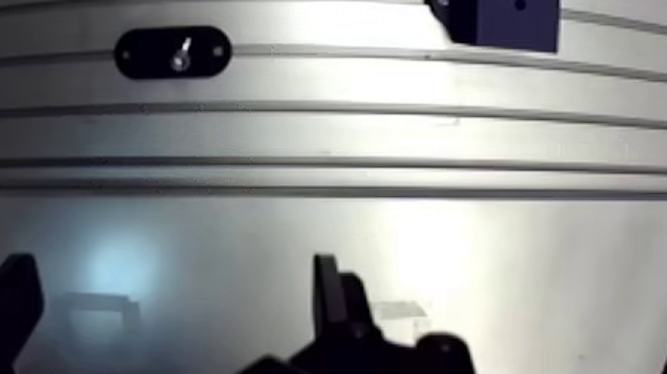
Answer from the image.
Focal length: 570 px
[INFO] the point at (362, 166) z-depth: 0.527 meters.
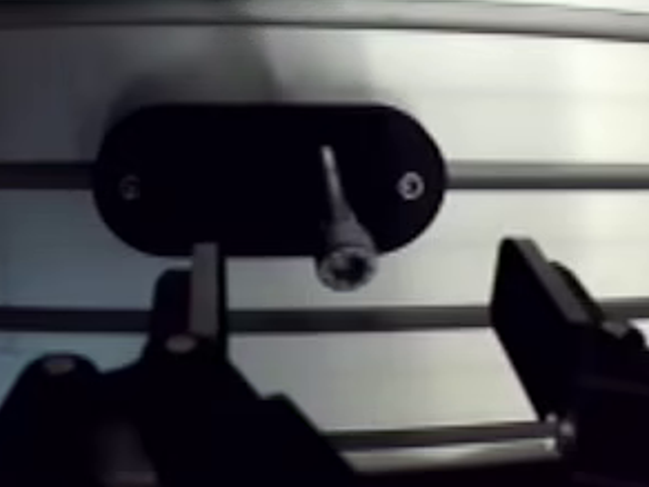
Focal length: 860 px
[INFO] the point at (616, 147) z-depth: 0.269 meters.
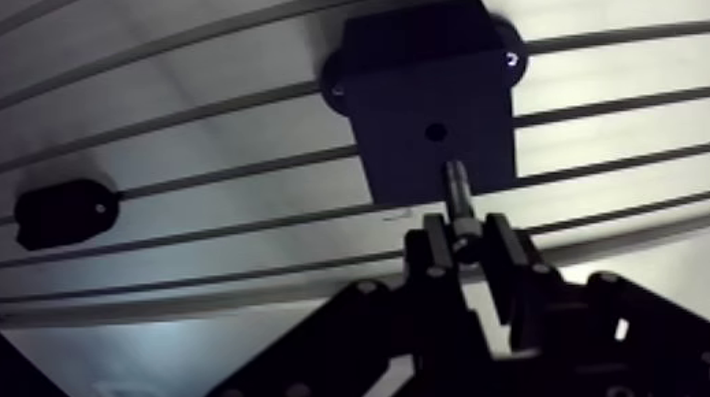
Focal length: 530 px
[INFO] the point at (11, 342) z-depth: 0.489 meters.
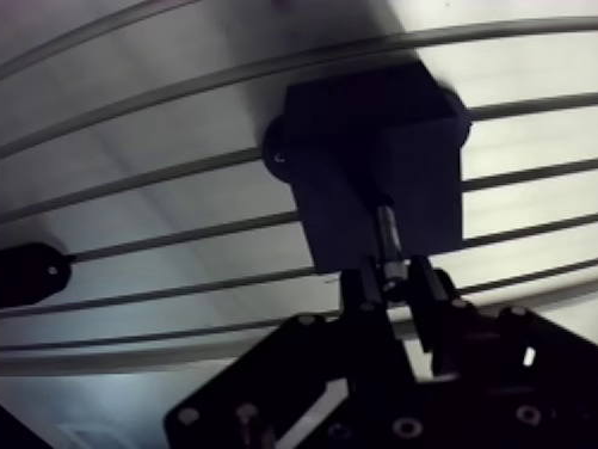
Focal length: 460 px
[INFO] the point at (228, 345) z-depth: 0.382 meters.
